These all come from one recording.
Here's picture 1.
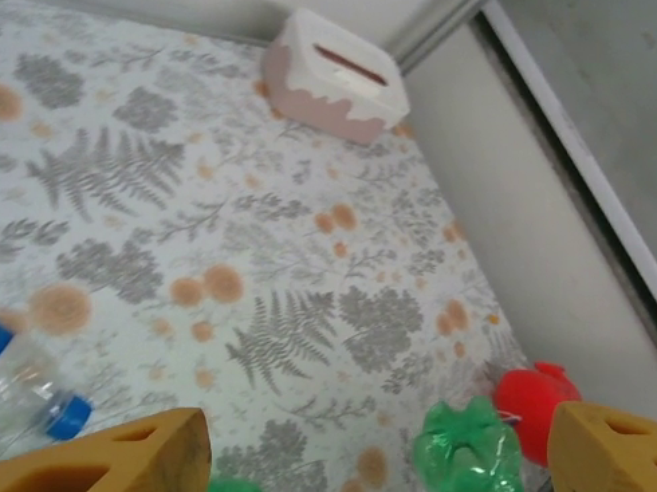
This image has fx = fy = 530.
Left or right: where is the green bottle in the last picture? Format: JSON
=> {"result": "right"}
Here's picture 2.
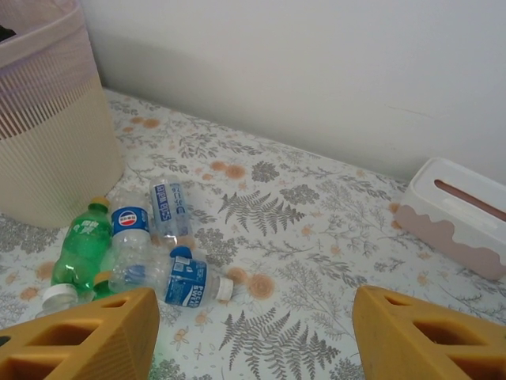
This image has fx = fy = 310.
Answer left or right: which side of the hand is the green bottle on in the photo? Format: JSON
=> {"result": "left"}
